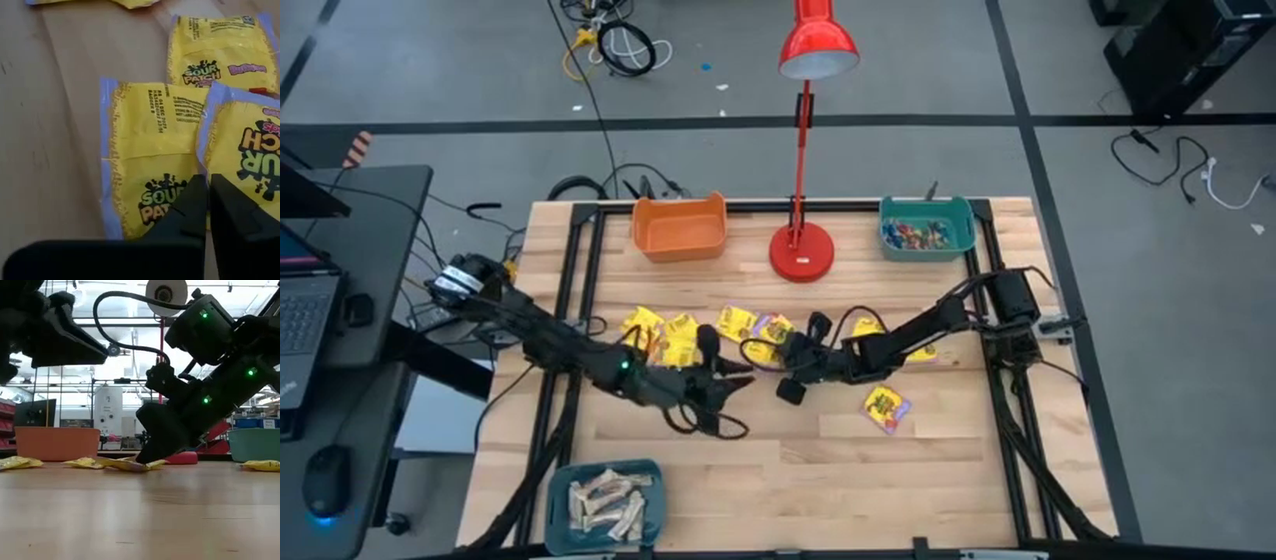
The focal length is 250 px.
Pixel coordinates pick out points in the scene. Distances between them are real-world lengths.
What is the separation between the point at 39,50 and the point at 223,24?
0.409ft

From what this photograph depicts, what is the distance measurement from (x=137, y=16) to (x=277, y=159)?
0.151 meters

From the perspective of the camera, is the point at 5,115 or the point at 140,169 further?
the point at 5,115

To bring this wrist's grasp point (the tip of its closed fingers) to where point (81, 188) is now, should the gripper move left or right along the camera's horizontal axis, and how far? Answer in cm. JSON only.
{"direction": "left", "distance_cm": 5.2}

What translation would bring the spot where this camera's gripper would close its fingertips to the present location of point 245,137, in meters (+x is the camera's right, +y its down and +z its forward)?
(0.022, -0.020, 0.003)

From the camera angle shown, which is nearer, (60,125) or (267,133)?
(267,133)

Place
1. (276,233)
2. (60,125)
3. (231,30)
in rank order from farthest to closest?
1. (231,30)
2. (60,125)
3. (276,233)

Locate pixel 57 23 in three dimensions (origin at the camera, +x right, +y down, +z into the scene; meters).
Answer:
(-0.058, -0.084, 0.191)

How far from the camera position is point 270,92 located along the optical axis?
146mm

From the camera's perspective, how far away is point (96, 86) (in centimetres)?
15.5

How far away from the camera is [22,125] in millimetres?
141

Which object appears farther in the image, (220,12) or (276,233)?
(220,12)

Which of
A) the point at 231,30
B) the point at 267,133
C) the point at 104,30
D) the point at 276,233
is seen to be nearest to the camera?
the point at 276,233

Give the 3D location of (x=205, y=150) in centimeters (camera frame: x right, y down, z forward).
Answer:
(3.0, 0.5, 11.2)

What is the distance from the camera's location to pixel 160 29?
186 mm

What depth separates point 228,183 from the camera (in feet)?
0.293

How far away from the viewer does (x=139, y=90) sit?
13.2 cm

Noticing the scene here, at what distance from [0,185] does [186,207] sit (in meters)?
0.091

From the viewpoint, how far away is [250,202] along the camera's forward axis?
0.236ft

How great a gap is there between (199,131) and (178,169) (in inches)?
0.86

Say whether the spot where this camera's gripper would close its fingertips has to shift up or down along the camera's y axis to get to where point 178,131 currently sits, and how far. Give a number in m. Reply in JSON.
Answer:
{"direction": "up", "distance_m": 0.023}

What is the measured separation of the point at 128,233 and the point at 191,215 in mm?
42

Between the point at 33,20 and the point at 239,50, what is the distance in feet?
0.480

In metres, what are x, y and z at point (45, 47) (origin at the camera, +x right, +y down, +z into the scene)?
(-0.061, -0.060, 0.175)

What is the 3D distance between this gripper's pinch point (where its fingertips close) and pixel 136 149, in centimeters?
3.3

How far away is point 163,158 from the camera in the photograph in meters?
0.113

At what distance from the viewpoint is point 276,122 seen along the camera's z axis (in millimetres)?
111
